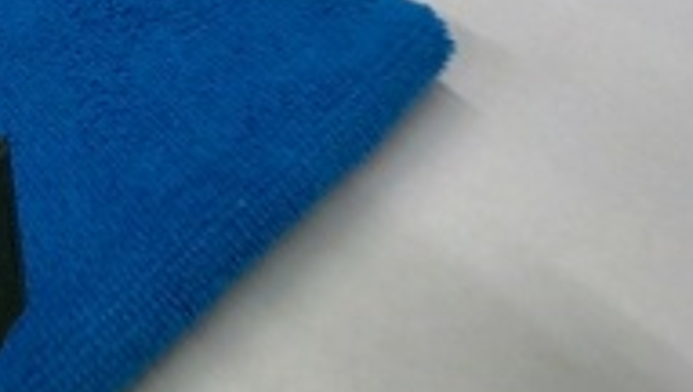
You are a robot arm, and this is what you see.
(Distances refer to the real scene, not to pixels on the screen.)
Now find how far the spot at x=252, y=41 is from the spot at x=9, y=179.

8.3 cm

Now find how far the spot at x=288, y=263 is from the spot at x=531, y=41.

6.9 cm

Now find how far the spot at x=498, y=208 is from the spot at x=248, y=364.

5.3 cm

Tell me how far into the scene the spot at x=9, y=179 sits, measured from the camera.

8.4 cm

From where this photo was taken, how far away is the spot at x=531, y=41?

16.5 cm

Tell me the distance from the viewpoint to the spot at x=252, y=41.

16.0 cm

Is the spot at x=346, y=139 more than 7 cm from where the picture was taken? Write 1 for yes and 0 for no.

1

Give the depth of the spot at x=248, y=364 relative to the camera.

14.1 cm

